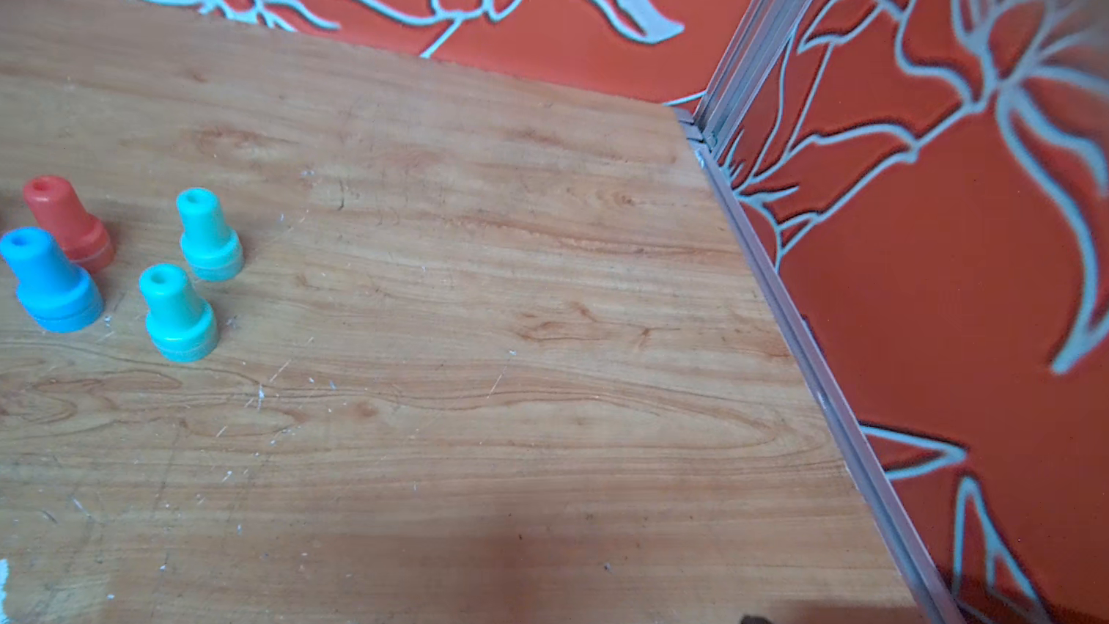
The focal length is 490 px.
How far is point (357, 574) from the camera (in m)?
0.190
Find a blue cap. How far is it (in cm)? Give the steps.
Location: (59, 294)
Edge pixels: (22, 305), (67, 260)
Span in the image = sqrt((67 - 22)**2 + (305 - 260)**2) = 64 px
Physical span ~ 2.5 cm
Distance from the camera = focal length * physical span / span in the image = 490 * 2.5 / 64 = 19.1 cm
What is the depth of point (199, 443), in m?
0.205
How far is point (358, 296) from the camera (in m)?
0.267
